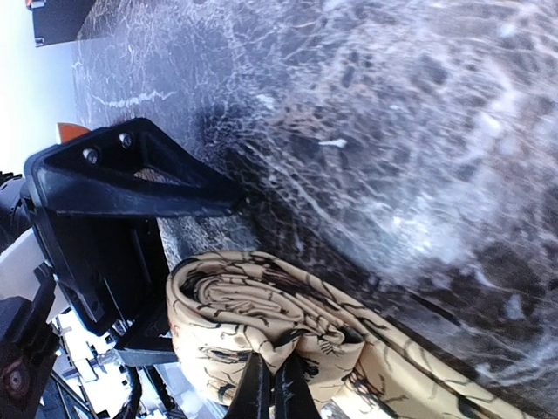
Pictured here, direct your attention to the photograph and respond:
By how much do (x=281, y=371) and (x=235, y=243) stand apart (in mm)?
69

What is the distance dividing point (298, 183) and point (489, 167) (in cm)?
5.8

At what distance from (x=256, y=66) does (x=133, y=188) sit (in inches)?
2.30

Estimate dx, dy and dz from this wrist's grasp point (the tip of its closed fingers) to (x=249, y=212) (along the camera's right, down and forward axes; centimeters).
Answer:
(-0.9, -5.1, 2.7)

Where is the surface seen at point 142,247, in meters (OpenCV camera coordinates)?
(-0.074, 0.022, 0.161)

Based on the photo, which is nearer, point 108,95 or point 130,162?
point 130,162

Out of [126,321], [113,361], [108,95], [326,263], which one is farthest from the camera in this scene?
[113,361]

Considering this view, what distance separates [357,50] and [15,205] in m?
0.20

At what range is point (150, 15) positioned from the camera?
0.469 feet

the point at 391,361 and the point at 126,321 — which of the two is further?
the point at 126,321

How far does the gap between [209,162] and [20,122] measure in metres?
0.65

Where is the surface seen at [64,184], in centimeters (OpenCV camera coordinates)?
(-7.5, -0.9, 9.0)

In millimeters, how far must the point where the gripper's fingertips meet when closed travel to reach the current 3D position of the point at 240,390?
28

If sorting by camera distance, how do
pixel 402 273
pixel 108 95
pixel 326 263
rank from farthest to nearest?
pixel 108 95 → pixel 326 263 → pixel 402 273

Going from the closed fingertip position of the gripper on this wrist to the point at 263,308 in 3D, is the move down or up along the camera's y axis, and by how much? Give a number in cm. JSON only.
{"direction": "up", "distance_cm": 2.2}

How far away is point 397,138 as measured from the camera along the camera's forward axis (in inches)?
2.55

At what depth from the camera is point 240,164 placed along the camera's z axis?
0.12 m

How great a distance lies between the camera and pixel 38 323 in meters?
0.09

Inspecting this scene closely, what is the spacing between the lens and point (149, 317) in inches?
6.31

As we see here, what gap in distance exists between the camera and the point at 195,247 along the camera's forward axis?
0.18m

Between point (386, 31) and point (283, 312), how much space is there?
0.270 ft

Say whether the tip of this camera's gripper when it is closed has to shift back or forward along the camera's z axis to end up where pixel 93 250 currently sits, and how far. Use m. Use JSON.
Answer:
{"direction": "forward", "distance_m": 0.033}

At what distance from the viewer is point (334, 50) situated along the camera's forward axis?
2.72 inches

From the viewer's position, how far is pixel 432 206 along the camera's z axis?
0.06m

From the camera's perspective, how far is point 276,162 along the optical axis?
100 millimetres

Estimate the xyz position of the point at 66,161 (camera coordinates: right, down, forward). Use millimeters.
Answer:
(-76, -18, 92)

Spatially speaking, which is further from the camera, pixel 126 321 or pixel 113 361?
pixel 113 361
